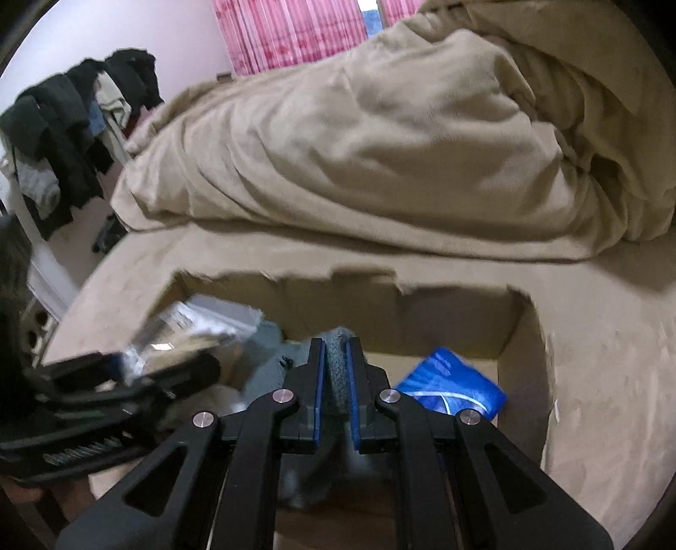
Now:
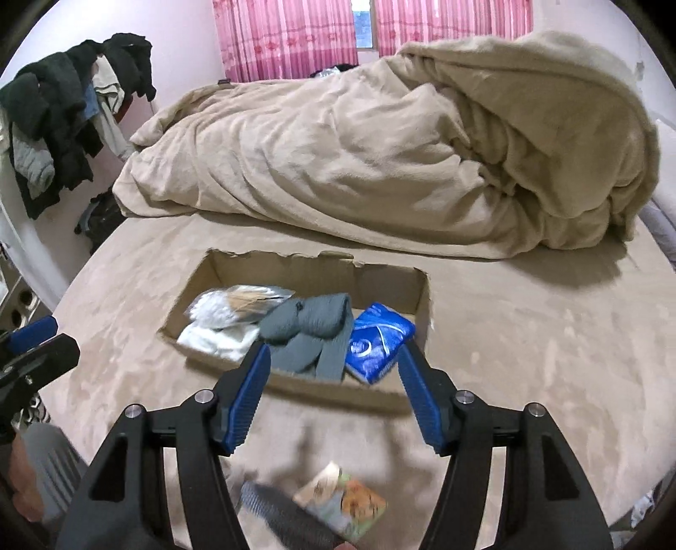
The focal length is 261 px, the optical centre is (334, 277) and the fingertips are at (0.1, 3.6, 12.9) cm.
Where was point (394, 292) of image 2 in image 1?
[470, 330]
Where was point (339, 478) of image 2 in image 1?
out of view
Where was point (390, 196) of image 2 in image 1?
[440, 171]
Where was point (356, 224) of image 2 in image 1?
[394, 218]
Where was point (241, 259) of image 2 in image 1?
[216, 284]
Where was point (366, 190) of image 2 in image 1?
[404, 164]
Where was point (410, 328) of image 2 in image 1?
[497, 400]
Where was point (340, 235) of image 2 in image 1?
[372, 238]
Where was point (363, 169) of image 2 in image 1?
[399, 133]
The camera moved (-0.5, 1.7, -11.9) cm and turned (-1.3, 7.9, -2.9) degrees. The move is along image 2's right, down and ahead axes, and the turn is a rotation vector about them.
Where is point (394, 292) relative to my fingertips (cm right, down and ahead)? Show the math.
In image 1: (470, 330)
Lens distortion: too large to triangulate
Estimated depth ≈ 26.5 cm
Right of the camera ≈ 6.3 cm
Down from the camera ≈ 1.5 cm
Offset = (right, down, depth) − fingertips = (6.3, 1.5, 26.5) − (0.1, 3.6, 12.9) = (6.2, -2.1, 13.6) cm
Between the fingers? no
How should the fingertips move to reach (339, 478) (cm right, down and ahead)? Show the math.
In image 1: out of view, so can't triangulate
Estimated depth ≈ 16.0 cm
Right of the camera ≈ 0.4 cm
Down from the camera ≈ 15.7 cm
Offset = (right, down, depth) − fingertips = (0.4, 15.7, 16.0) − (0.1, 3.6, 12.9) = (0.3, 12.1, 3.1) cm
Between the fingers? no
